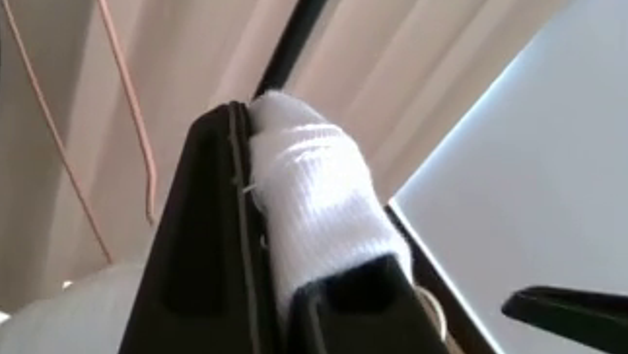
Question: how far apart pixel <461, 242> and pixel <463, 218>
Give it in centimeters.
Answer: ~6.4 centimeters.

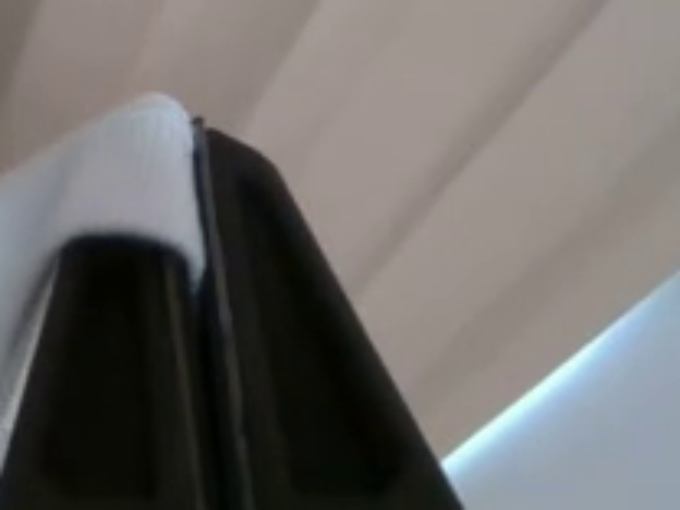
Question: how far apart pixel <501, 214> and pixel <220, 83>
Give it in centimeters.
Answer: ~24.6 centimeters.

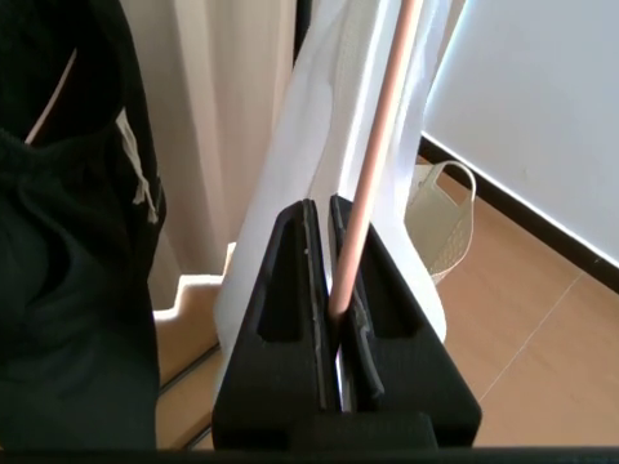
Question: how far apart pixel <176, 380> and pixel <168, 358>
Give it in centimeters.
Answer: ~7.5 centimeters.

